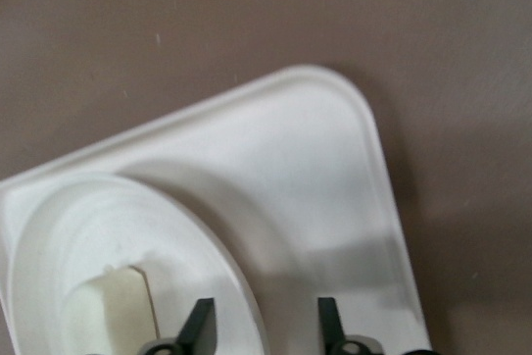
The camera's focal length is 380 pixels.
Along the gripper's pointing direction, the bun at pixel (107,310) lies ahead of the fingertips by 2.0 inches.
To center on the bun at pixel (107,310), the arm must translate left.
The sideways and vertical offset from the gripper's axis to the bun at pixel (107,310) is 3.7 inches left and 0.8 inches down.
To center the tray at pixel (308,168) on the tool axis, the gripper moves 0.8 inches right and 2.5 inches up.
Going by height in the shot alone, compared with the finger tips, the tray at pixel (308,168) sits higher.
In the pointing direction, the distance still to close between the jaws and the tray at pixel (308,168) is 1.1 inches.
